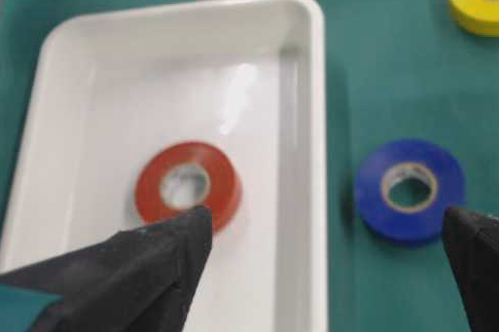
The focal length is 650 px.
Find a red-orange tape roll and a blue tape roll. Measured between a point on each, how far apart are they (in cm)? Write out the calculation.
Red-orange tape roll: at (190, 175), depth ≈ 47.9 cm
Blue tape roll: at (403, 159), depth ≈ 45.0 cm
Gap in the image plane ≈ 15.2 cm
Depth gap = 47.9 − 45.0 = 2.9 cm
Straight-line distance = √(gap in the image plane² + depth gap²) = √(15.2² + 2.9²) = 15.5 cm
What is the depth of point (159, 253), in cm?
13.0
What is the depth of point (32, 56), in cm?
56.9
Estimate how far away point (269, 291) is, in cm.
44.4
